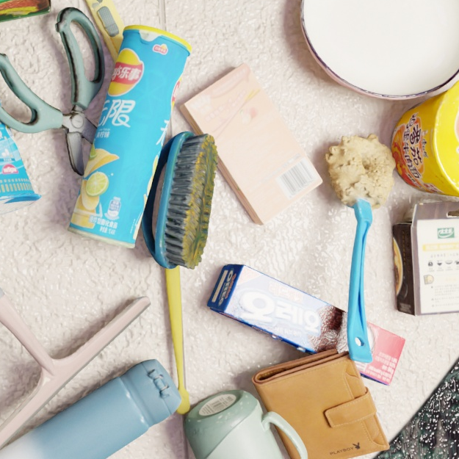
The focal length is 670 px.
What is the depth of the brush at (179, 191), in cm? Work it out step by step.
Edge pixels: (188, 131), (169, 269)
Actual size parallel to the image plane ~ 14.3 cm
Size in the image = sqrt((188 - 169)**2 + (269 - 131)**2) = 139 px
Depth = focal length * actual size / size in the image = 670 * 14.3 / 139 = 68.9 cm
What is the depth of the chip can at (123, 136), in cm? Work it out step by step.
Edge pixels: (161, 29), (100, 240)
Actual size parallel to the image plane ~ 21.9 cm
Size in the image = sqrt((161 - 100)**2 + (240 - 29)**2) = 220 px
Depth = focal length * actual size / size in the image = 670 * 21.9 / 220 = 66.7 cm
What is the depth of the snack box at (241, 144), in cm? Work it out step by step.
Edge pixels: (212, 83), (291, 204)
Actual size parallel to the image plane ~ 15.7 cm
Size in the image = sqrt((291 - 212)**2 + (204 - 83)**2) = 145 px
Depth = focal length * actual size / size in the image = 670 * 15.7 / 145 = 72.5 cm
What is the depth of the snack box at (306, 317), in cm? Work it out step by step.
Edge pixels: (216, 281), (397, 365)
Actual size parallel to the image plane ~ 21.5 cm
Size in the image = sqrt((397 - 216)**2 + (365 - 281)**2) = 200 px
Depth = focal length * actual size / size in the image = 670 * 21.5 / 200 = 72.0 cm
